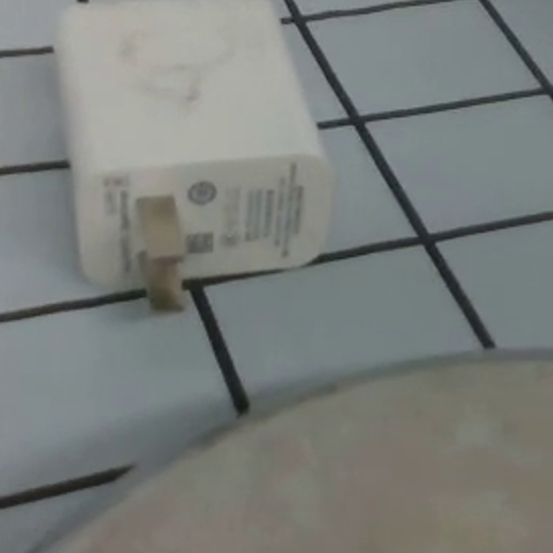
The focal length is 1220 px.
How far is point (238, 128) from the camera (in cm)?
22.3
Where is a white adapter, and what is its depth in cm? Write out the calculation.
Location: (201, 167)
Edges: (71, 162), (317, 134)
Apparent size = √((317 − 71)² + (162 − 134)²) = 248 px
Physical size ≈ 4.5 cm
Depth = focal length × physical size ÷ apparent size = 1220 × 4.5 ÷ 248 = 22.1 cm
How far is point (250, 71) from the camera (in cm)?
23.7
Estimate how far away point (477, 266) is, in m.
0.244
